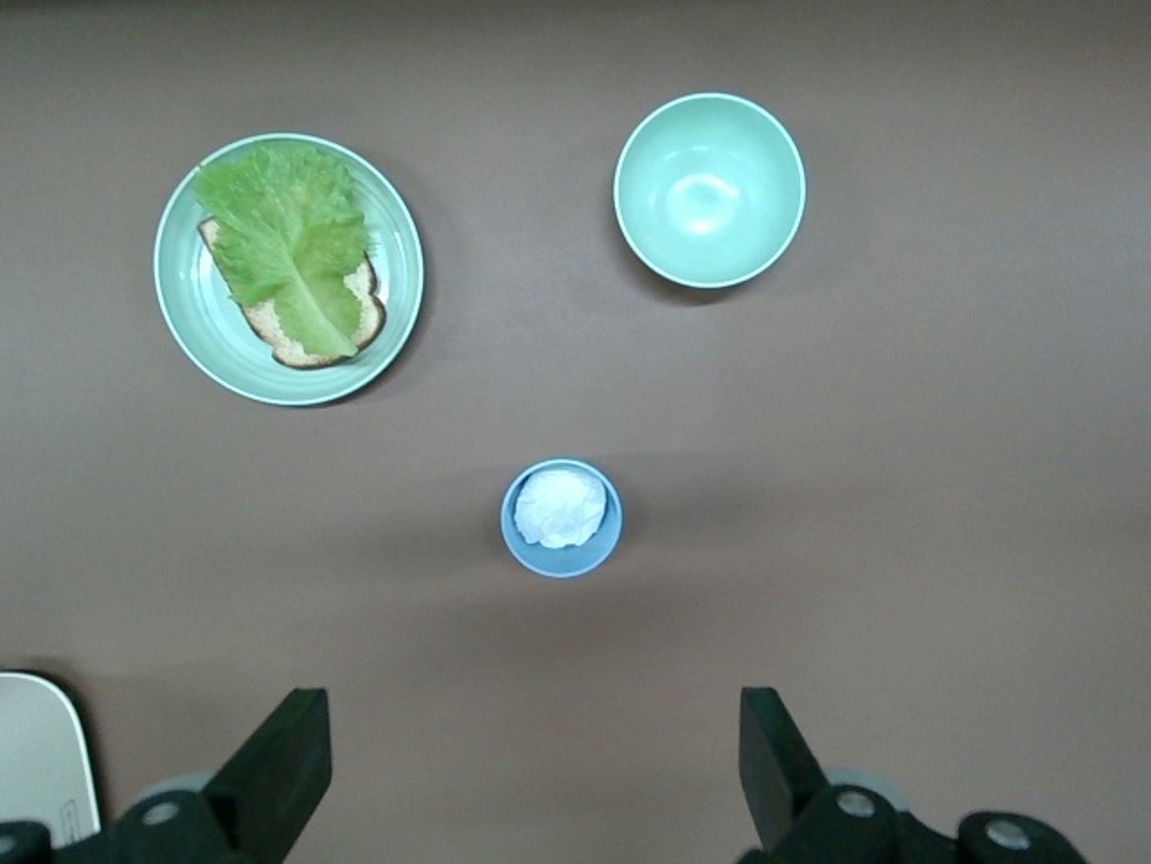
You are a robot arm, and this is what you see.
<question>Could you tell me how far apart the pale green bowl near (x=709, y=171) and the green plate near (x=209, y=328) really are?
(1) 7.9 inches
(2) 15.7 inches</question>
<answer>2</answer>
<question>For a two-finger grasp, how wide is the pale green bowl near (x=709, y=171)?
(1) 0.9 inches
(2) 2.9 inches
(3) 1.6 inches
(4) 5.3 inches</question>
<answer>4</answer>
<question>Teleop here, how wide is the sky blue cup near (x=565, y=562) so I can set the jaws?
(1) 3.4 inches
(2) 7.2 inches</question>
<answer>1</answer>
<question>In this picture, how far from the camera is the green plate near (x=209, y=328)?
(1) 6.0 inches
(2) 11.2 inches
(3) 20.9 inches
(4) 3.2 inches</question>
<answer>3</answer>
